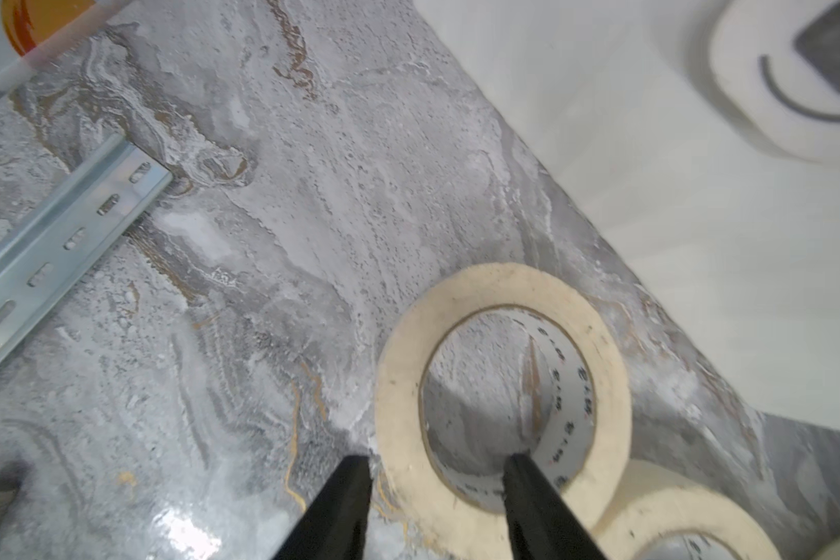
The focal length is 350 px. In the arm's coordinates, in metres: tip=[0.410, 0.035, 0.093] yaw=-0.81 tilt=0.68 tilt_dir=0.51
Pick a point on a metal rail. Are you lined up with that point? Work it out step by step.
Metal rail: at (52, 254)
Going straight down, the gripper lands at: (415, 437)
Error right in the picture ~ -0.160 m
Error up in the picture ~ 0.071 m
Picture right, in the arm's axes = (cos(yaw), sin(yaw)) = (cos(-0.81), sin(-0.81)) = (0.689, -0.724)
Picture up, in the arm's axes = (-sin(yaw), cos(yaw)) = (0.724, 0.689)
Move = error right * picture right + error up * picture up = -0.160 * (0.689, -0.724) + 0.071 * (0.724, 0.689) = (-0.059, 0.165) m
New position = tip + move = (0.410, 0.035) + (-0.059, 0.165) = (0.351, 0.200) m
Length of the move = sqrt((-0.059)**2 + 0.165**2) = 0.175 m
Lined up (within 0.02 m)? 0.175 >= 0.02, so no
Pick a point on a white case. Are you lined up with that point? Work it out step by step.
White case: at (697, 231)
Going straight down, the gripper lands at: (415, 437)
Error right in the picture ~ 0.116 m
Error up in the picture ~ 0.079 m
Picture right, in the arm's axes = (cos(yaw), sin(yaw)) = (cos(-0.81), sin(-0.81)) = (0.689, -0.724)
Picture up, in the arm's axes = (-sin(yaw), cos(yaw)) = (0.724, 0.689)
Move = error right * picture right + error up * picture up = 0.116 * (0.689, -0.724) + 0.079 * (0.724, 0.689) = (0.137, -0.030) m
New position = tip + move = (0.410, 0.035) + (0.137, -0.030) = (0.547, 0.005) m
Length of the move = sqrt(0.137**2 + (-0.030)**2) = 0.140 m
Lined up (within 0.02 m)? 0.140 >= 0.02, so no
